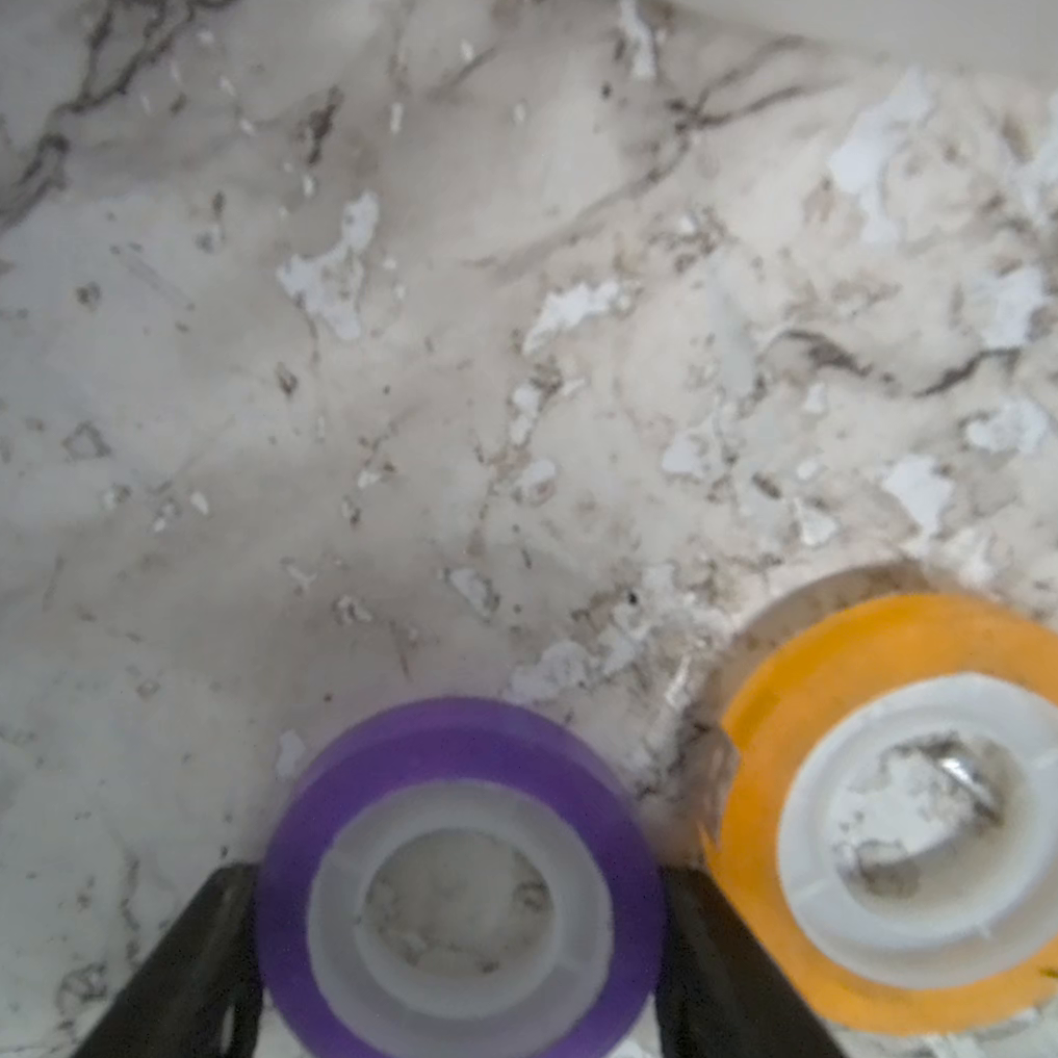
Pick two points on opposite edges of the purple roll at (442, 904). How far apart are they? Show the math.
True size: about 4.9 cm
Edges: (257, 904), (663, 904)
Size in the image = 663 - 257 = 406 px
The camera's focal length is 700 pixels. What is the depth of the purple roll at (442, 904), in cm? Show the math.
Distance from the camera = focal length * true size / size in the image = 700 * 4.9 / 406 = 8.4 cm
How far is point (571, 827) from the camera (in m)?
0.083
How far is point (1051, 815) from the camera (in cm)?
8.7
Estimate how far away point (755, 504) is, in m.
0.086
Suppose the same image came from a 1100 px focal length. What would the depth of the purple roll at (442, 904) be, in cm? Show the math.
Distance from the camera = focal length * true size / size in the image = 1100 * 4.9 / 406 = 13.3 cm
